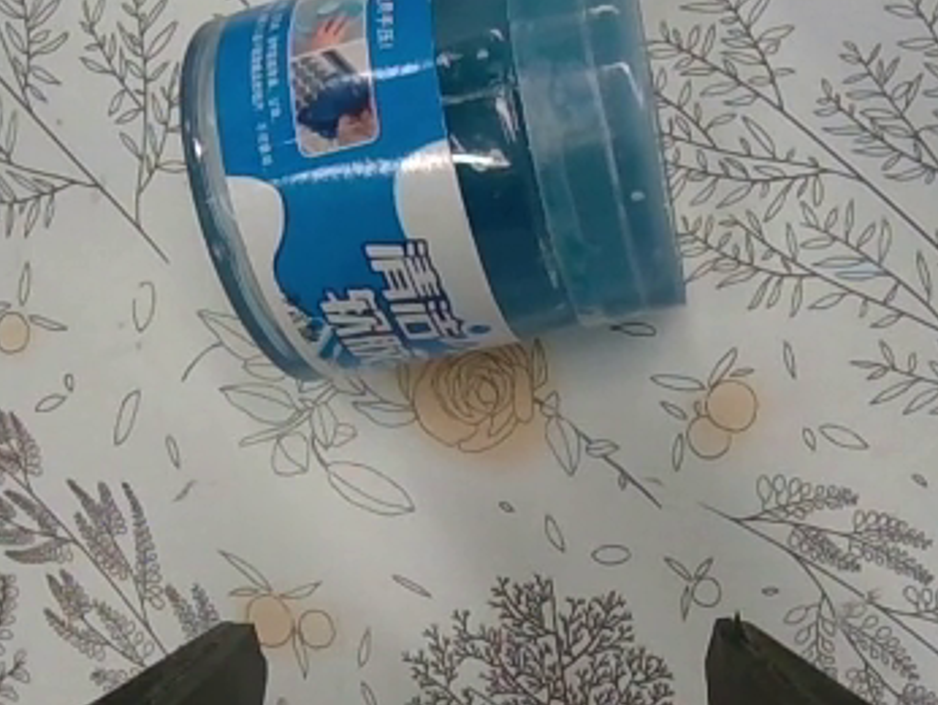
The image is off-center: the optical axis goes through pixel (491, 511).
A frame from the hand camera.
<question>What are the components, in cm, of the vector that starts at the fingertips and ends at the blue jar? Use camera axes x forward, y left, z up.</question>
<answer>(0.5, 0.9, 7.2)</answer>
